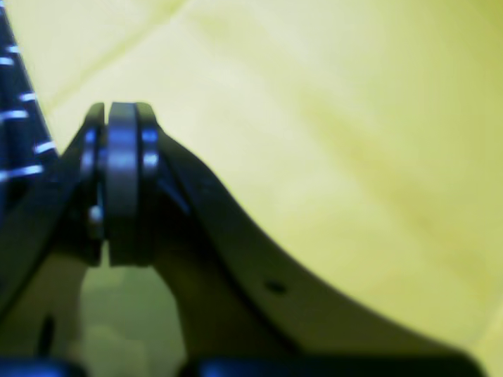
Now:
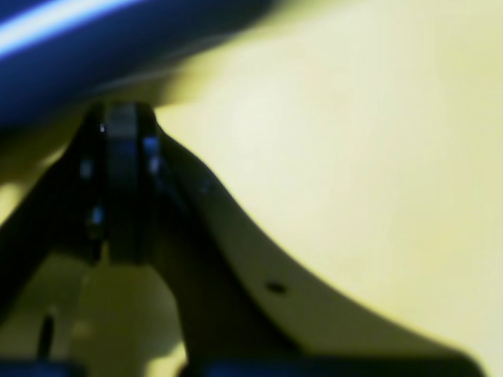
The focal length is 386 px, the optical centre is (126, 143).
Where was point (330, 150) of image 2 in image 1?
hidden
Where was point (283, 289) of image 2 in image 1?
on the gripper
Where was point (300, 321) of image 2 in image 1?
on the gripper
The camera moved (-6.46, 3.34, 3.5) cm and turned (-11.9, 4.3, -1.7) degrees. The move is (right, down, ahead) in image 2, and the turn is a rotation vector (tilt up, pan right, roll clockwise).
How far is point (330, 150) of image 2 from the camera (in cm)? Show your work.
Same point in image 1: hidden, so can't triangulate
Depth ~ 17.7 cm
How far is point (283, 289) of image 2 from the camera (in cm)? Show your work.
Same point in image 1: it moves with the camera, so can't triangulate
Depth ~ 5.6 cm
